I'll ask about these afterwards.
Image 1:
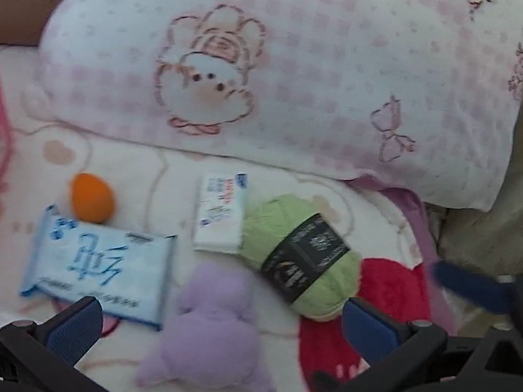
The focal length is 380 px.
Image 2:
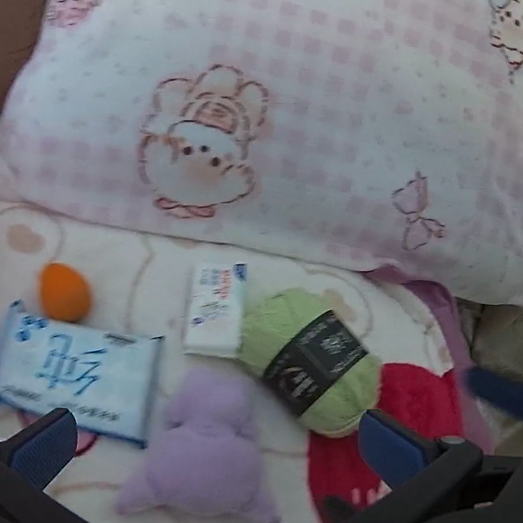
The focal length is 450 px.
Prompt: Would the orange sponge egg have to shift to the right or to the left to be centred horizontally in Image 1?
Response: right

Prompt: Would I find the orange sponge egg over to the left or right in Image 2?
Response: left

